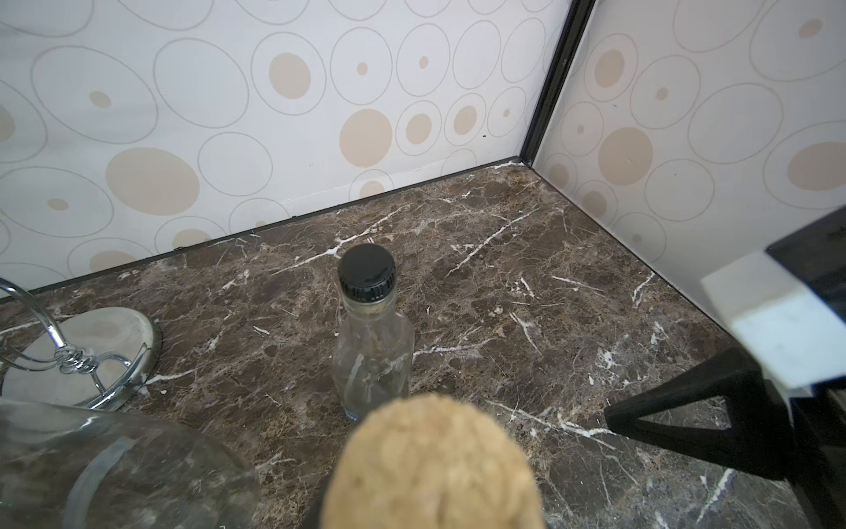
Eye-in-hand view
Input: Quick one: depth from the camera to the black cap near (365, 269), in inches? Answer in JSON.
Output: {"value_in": 5.7}
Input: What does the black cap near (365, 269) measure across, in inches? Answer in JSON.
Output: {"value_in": 1.1}
